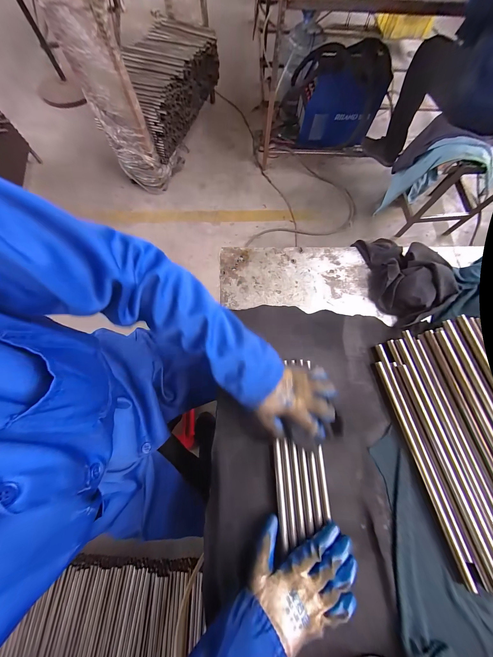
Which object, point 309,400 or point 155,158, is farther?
point 155,158

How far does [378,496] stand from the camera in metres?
0.354

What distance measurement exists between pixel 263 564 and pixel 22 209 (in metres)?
0.492

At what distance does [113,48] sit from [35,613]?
219.7cm

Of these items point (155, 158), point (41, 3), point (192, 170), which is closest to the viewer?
point (41, 3)

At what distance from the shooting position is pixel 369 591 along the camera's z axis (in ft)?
1.067

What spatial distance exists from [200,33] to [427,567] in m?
2.333

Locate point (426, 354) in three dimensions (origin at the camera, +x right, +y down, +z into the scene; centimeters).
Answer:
(34.7, 4.9, 40.6)

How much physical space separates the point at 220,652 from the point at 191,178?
1882 millimetres

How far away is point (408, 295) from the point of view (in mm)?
427

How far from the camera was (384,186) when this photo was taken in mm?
1427

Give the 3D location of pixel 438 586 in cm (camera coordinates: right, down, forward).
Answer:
(29.5, 39.6, 32.3)

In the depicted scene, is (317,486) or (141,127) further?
(141,127)

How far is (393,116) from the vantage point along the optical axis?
1272mm

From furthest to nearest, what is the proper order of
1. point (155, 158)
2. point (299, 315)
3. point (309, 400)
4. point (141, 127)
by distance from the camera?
point (155, 158) → point (141, 127) → point (299, 315) → point (309, 400)

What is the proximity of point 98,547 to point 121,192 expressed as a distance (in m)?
1.810

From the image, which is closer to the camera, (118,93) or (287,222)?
(118,93)

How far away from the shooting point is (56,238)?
199mm

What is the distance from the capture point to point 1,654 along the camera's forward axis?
0.734 m

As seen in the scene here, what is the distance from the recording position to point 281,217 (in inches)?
54.16

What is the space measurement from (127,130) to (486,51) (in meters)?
1.578

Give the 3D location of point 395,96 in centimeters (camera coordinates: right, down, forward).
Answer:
(99.9, -155.1, 141.0)

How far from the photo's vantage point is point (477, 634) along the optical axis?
0.302 meters
